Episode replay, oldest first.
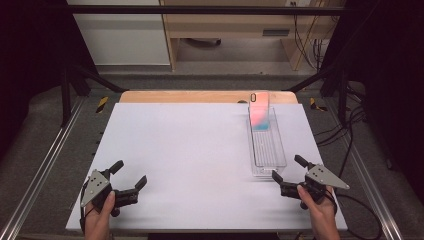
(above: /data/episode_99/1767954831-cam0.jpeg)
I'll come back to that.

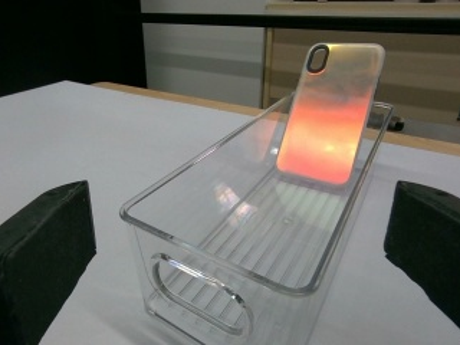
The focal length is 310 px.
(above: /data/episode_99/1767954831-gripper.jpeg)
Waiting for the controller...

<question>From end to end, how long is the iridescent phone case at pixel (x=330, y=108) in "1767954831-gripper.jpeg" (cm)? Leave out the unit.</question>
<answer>14.2</answer>
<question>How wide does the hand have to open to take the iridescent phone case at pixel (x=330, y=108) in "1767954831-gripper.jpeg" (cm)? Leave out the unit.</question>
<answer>7.1</answer>
